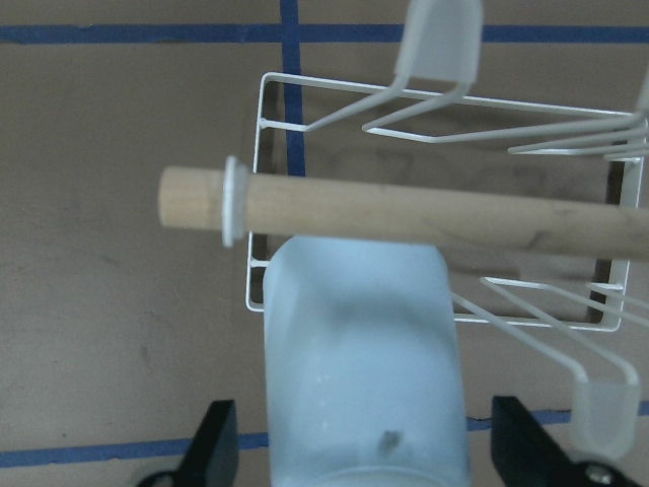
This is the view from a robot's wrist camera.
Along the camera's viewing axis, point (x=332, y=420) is 5 inches out.
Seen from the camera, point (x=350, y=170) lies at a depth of 11 inches.
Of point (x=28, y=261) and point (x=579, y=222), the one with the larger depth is point (x=28, y=261).
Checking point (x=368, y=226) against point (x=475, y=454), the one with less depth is point (x=368, y=226).
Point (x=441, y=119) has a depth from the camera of 11 inches.
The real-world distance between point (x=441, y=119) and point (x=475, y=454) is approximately 8 inches.
